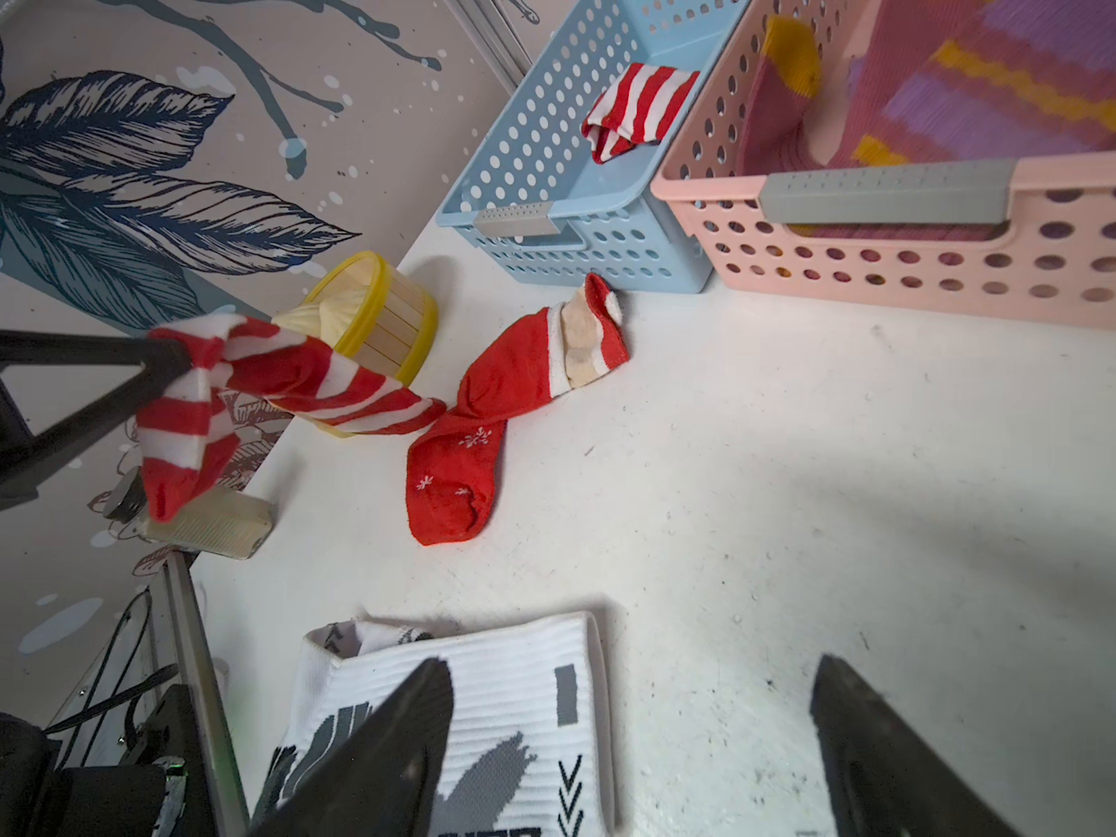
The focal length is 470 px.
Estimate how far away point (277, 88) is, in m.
0.520
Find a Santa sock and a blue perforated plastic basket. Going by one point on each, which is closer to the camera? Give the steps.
Santa sock: at (563, 345), depth ≈ 32.8 cm
Blue perforated plastic basket: at (558, 215), depth ≈ 25.5 cm
Depths: 25.5 < 32.8
Closer to the camera: blue perforated plastic basket
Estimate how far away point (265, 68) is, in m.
0.509
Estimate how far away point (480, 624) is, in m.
0.271
